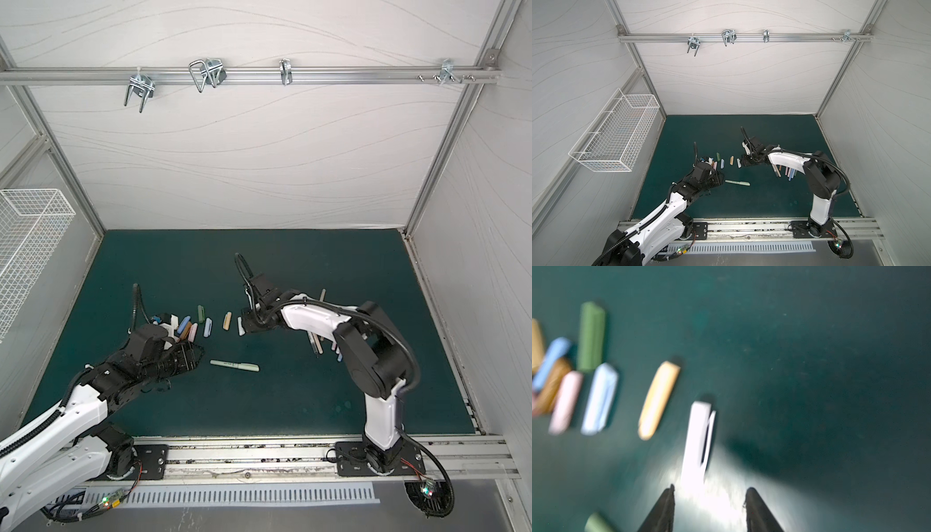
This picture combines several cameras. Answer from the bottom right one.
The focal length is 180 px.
The lateral offset of the white cap at x=698, y=442 from the gripper fingertips is 0.7 centimeters left.
According to the wrist camera, the white cap at x=698, y=442 sits relative to the claw's center line at 0.3 centimeters up.
The forward distance from the fingertips along the gripper's pointing direction to the white cap at x=698, y=442 is 3.9 centimeters.
